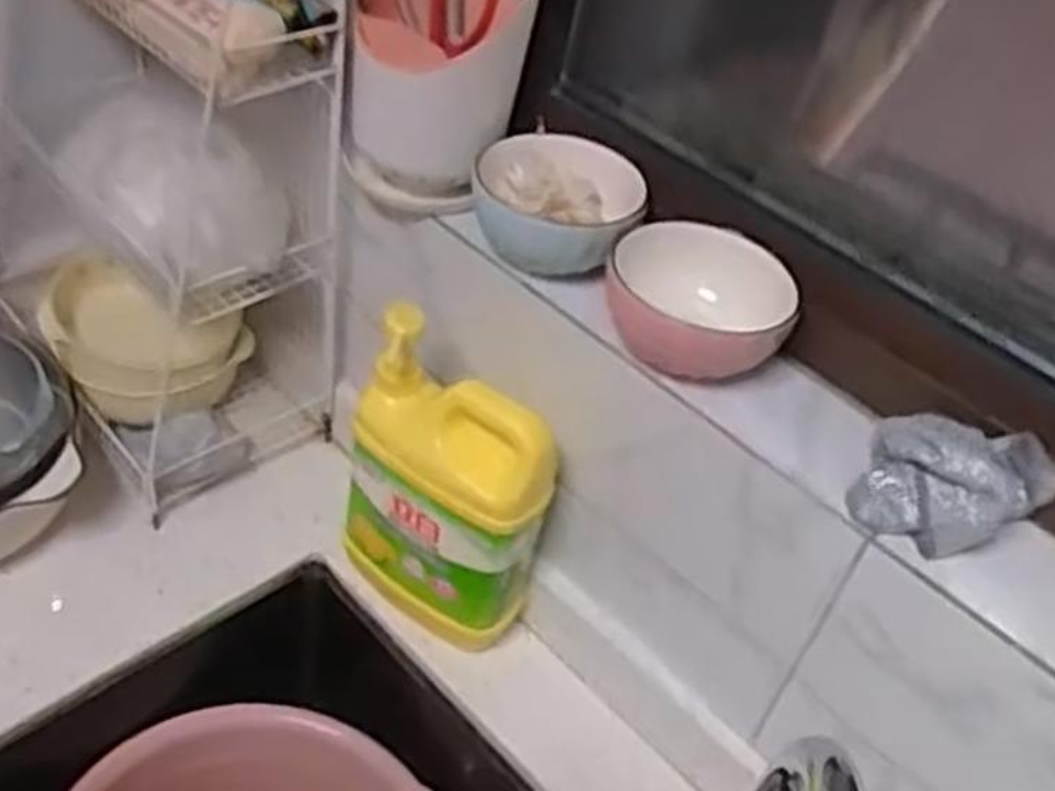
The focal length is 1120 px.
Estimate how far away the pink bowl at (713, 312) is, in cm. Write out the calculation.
Edges: (607, 302), (799, 302)
Real span ≈ 11.9 cm
Span in the image = 799 - 607 = 192 px
Depth = focal length × real span / span in the image = 1120 × 11.9 / 192 = 69.4 cm
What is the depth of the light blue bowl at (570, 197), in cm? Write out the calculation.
Edges: (473, 206), (647, 206)
Real span ≈ 11.8 cm
Span in the image = 647 - 473 = 174 px
Depth = focal length × real span / span in the image = 1120 × 11.8 / 174 = 76.0 cm
